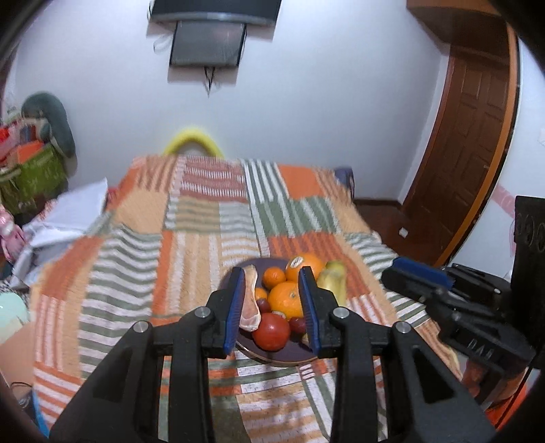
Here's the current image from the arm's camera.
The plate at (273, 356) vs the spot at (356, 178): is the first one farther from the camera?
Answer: No
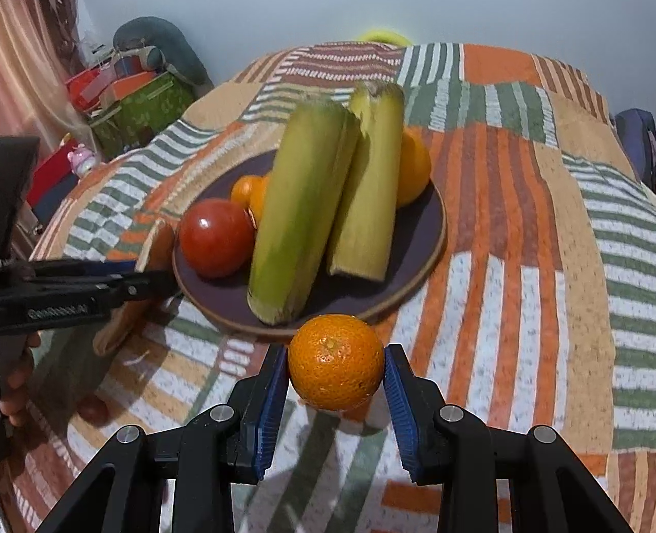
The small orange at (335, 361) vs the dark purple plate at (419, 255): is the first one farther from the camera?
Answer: No
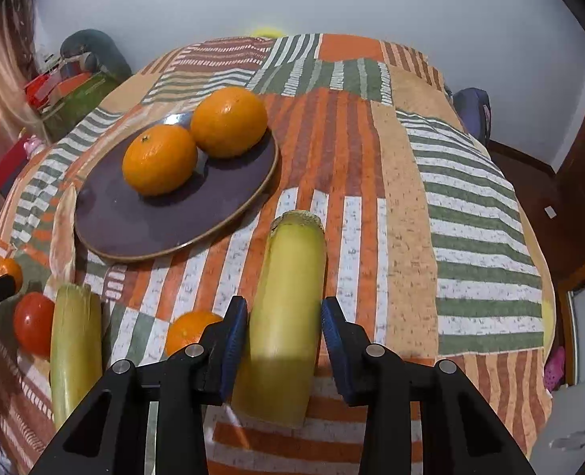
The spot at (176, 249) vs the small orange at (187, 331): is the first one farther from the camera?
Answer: Yes
